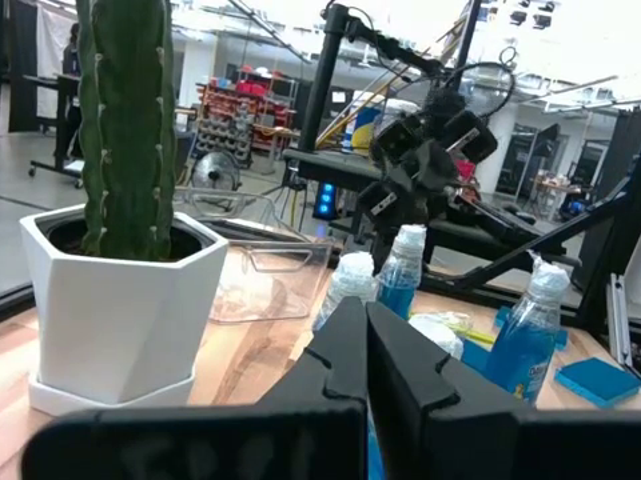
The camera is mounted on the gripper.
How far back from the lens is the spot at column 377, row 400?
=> about 8.7 cm
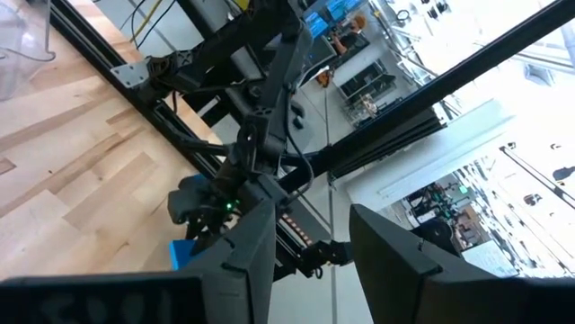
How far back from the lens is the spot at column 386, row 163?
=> about 439.5 cm
